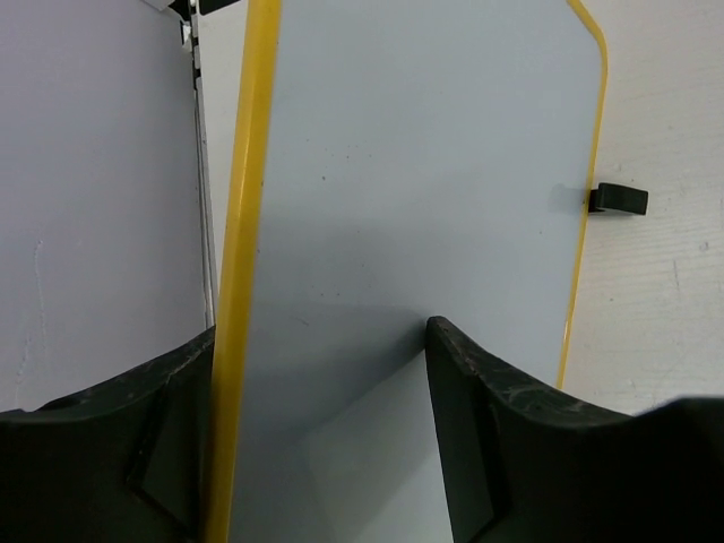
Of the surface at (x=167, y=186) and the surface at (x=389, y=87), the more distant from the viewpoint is the surface at (x=167, y=186).
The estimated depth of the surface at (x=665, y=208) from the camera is 24.1 cm.
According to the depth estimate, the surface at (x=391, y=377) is 14.1 cm from the camera.
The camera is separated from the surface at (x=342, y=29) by 11.4 cm.
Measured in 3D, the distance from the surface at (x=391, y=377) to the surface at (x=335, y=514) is 4.3 cm.
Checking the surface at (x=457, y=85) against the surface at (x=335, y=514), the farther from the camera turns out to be the surface at (x=457, y=85).
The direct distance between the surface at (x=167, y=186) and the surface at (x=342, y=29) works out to 32.8 cm.
